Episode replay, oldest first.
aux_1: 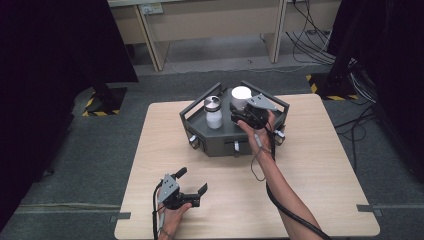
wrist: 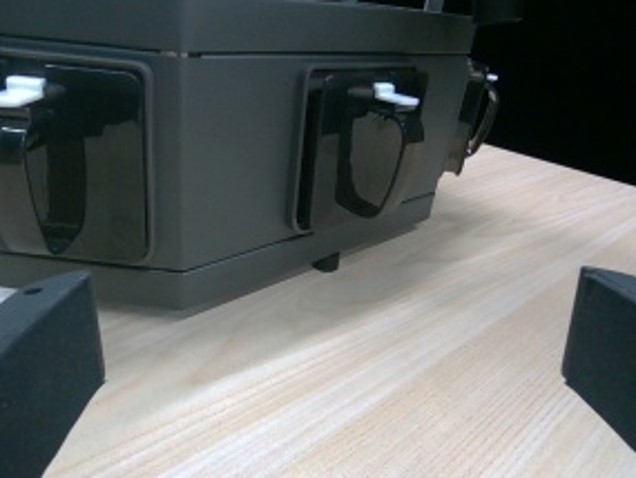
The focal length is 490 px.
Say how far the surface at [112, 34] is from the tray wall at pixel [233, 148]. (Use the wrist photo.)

Around 6.1 centimeters.

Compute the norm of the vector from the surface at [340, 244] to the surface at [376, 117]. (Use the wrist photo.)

Around 8.6 centimeters.

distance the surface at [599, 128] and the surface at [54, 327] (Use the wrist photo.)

Around 106.5 centimeters.

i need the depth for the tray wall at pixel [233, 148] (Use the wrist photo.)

Around 20.4 centimeters.

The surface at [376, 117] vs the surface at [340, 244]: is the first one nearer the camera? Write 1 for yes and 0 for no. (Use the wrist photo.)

1

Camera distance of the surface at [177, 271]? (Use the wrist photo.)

Around 21.2 centimeters.

